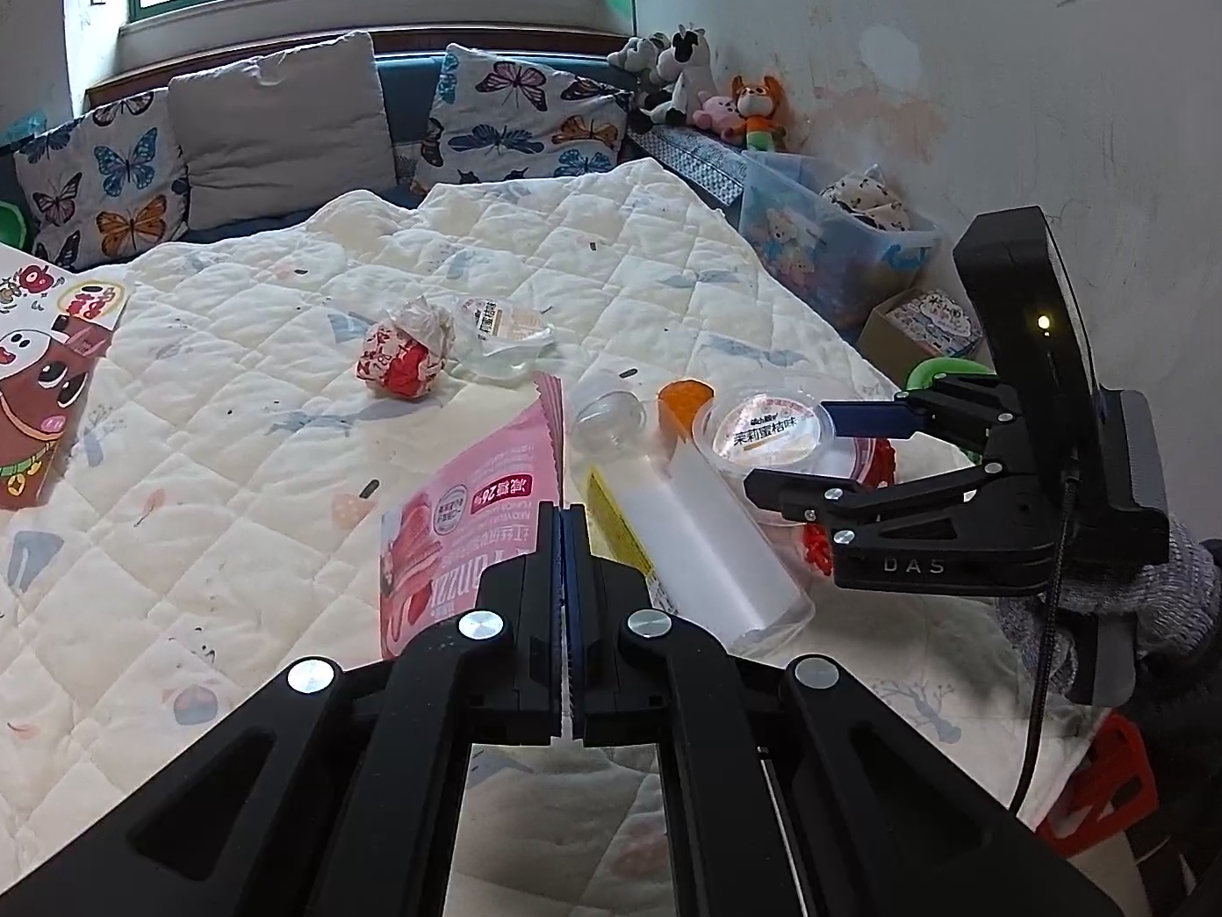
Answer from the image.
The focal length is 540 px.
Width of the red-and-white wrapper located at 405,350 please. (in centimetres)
5 centimetres
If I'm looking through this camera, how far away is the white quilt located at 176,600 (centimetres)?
20 centimetres
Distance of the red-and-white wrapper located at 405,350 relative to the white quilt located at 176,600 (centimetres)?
19 centimetres
